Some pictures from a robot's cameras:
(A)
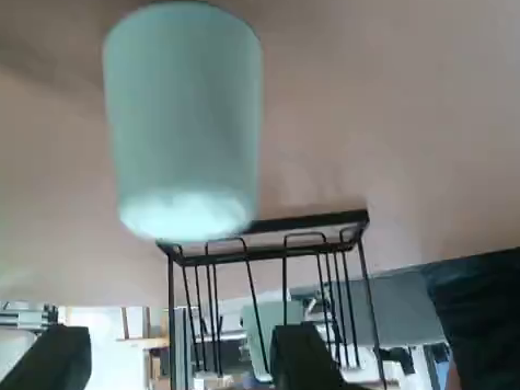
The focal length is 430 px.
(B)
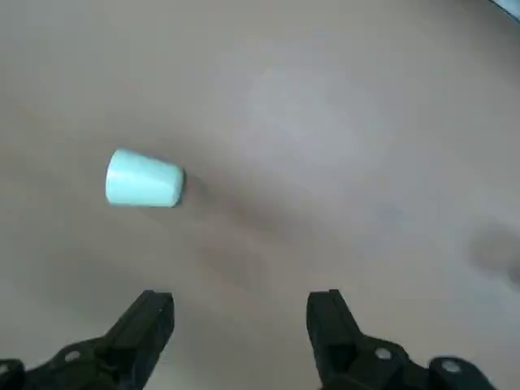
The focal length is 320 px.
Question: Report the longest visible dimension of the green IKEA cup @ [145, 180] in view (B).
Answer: roughly 9.8 cm

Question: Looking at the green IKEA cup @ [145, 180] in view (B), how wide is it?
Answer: roughly 6.8 cm

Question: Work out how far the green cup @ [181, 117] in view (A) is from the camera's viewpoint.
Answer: roughly 15.9 cm

